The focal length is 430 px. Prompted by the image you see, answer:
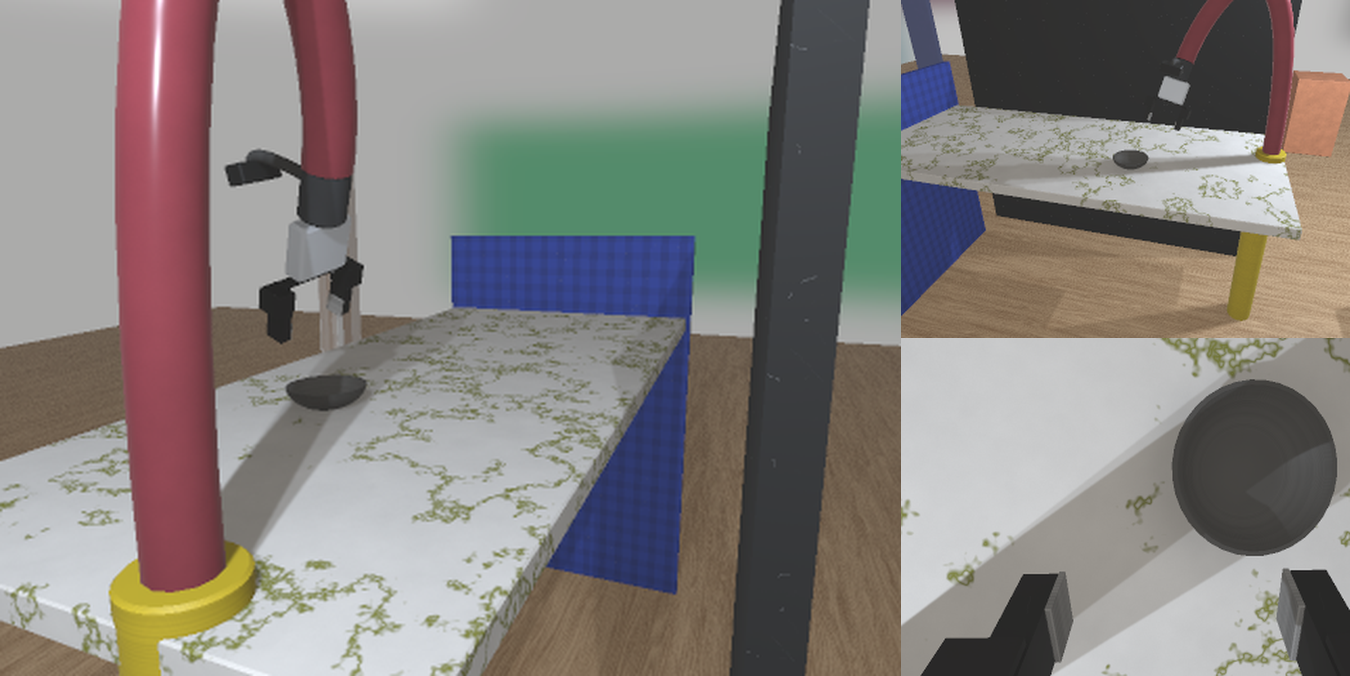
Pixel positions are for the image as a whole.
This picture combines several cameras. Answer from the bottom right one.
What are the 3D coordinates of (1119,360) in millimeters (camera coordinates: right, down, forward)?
(-3, -91, 282)

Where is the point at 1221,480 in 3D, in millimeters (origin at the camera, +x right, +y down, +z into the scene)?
(63, -17, 285)

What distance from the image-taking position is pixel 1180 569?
0.945 ft

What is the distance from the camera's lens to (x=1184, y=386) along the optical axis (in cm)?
28.6

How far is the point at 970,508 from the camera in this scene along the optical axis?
276mm

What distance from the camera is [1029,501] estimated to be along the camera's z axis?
0.279 m

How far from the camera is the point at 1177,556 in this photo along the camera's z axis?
28.8cm

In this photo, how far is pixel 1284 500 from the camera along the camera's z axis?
0.287 meters

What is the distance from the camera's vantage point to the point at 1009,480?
27.8 cm

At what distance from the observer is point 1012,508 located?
0.913 ft

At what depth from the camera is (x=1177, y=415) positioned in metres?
0.286

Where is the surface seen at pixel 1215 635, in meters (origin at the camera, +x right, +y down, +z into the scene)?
(0.063, 0.089, 0.291)
